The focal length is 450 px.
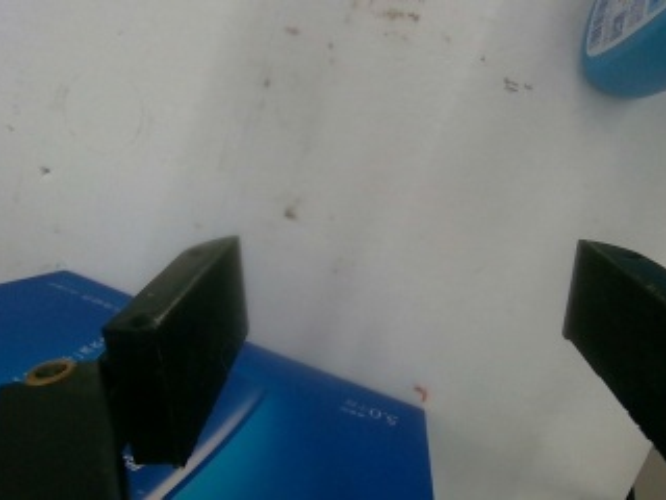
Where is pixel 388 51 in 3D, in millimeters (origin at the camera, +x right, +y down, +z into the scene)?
(31, -111, 249)

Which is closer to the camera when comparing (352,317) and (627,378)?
(627,378)

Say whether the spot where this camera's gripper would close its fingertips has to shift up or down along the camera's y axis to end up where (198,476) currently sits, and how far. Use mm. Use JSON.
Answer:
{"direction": "down", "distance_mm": 74}

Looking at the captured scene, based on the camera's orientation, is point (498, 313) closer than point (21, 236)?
Yes

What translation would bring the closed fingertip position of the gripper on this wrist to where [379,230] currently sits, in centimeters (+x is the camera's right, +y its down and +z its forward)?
(1.1, -1.9, 15.2)

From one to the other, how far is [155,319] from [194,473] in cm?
11.9

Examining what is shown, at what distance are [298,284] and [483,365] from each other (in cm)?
12.2

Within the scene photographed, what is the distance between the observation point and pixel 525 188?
0.820 ft

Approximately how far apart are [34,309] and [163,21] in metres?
0.171

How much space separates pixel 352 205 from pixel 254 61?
0.099 m

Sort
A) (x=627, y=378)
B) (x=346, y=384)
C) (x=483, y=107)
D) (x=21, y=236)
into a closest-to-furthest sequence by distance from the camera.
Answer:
(x=627, y=378) < (x=483, y=107) < (x=346, y=384) < (x=21, y=236)

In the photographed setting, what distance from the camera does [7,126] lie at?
28.6cm

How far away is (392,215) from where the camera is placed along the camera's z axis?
26.2 centimetres

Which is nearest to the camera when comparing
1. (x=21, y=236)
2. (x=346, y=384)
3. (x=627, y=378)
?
(x=627, y=378)

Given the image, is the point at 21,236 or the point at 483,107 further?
the point at 21,236

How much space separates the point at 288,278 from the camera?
0.906ft

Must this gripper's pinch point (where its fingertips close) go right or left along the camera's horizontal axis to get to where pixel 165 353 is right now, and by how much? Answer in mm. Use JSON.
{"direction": "left", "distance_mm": 44}

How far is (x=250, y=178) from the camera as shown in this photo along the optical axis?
27.0cm

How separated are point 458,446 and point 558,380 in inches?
2.91

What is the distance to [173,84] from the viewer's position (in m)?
0.269

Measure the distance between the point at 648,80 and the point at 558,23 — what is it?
0.203 feet

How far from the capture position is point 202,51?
0.263 m

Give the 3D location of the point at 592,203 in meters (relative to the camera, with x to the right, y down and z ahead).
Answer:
(0.147, -0.027, 0.246)

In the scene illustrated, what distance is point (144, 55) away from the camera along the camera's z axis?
26.8 centimetres

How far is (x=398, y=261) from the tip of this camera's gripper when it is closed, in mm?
155

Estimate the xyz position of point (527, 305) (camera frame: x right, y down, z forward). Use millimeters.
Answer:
(115, 33, 259)

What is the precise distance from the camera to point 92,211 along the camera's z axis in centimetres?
28.7
